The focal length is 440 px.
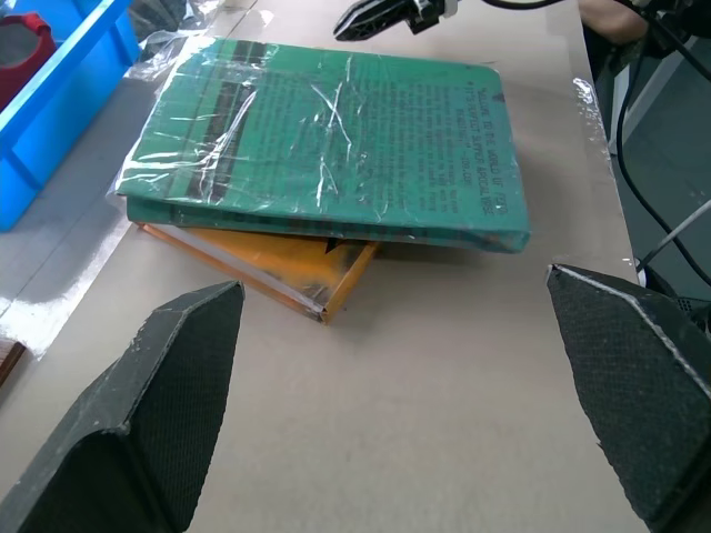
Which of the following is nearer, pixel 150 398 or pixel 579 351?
pixel 150 398

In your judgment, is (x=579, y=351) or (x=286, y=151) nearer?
(x=579, y=351)

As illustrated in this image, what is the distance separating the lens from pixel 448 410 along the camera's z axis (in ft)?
0.759

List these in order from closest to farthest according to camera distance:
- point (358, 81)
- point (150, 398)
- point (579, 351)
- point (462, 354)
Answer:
point (150, 398), point (579, 351), point (462, 354), point (358, 81)

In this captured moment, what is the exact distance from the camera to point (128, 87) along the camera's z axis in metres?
0.375

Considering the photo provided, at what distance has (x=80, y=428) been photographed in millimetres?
56

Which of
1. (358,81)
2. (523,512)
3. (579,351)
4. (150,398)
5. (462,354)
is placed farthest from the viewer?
(358,81)

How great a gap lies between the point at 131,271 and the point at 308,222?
0.376 ft

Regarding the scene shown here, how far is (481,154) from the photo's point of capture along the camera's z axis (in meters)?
0.283

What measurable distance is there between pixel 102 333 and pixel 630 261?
34.1 centimetres

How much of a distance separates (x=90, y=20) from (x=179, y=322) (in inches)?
13.37

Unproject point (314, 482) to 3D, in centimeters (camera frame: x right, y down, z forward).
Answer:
(-1.8, 10.2, 20.7)

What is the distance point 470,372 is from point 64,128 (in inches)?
12.76

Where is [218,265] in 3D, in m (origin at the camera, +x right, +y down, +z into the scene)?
(-0.084, -0.002, 0.270)

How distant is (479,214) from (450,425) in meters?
0.120

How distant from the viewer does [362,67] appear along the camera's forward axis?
12.62 inches

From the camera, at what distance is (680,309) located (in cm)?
7.0

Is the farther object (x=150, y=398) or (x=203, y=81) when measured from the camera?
(x=203, y=81)

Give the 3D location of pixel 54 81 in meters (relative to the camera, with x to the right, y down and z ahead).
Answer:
(-0.192, -0.120, 0.277)

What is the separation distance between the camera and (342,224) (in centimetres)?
25.0

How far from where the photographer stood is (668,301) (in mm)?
72

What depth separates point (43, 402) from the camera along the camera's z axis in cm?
21.8

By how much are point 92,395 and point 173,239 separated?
232 mm
